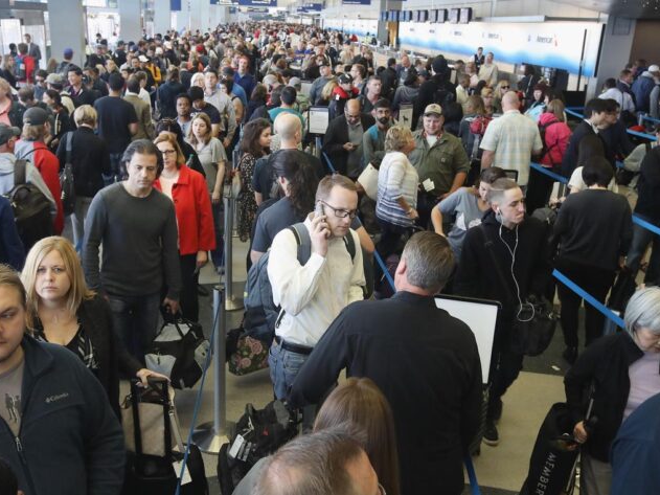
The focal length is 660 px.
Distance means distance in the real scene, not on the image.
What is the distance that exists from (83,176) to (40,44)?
17479mm

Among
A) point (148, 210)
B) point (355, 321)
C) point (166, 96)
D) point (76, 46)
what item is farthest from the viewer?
point (76, 46)

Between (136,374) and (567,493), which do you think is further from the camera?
(567,493)

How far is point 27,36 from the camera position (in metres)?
17.8

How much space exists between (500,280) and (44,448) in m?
2.79

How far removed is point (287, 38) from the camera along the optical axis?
2883 cm

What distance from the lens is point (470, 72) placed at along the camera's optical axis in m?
14.9

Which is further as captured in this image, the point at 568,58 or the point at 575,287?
the point at 568,58

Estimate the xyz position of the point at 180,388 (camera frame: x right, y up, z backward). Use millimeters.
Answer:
(-980, -925, -4293)

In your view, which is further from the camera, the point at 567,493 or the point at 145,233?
the point at 145,233

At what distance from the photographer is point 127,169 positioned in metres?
4.15

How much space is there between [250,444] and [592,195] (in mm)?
3631

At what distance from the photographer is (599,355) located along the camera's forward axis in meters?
3.27

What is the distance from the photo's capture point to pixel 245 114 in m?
10.1

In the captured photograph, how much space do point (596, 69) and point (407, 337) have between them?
18.1 meters

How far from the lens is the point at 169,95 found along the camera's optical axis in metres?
10.3

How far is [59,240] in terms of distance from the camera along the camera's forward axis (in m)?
2.88

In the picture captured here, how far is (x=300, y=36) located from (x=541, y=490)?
3186 cm

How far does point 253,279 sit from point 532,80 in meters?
14.8

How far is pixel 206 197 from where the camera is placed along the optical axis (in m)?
4.98

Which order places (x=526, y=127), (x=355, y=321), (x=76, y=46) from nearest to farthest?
1. (x=355, y=321)
2. (x=526, y=127)
3. (x=76, y=46)

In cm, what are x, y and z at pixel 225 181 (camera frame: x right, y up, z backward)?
(-100, 63, -630)

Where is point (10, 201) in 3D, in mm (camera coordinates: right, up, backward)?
(-2326, 336, -4721)
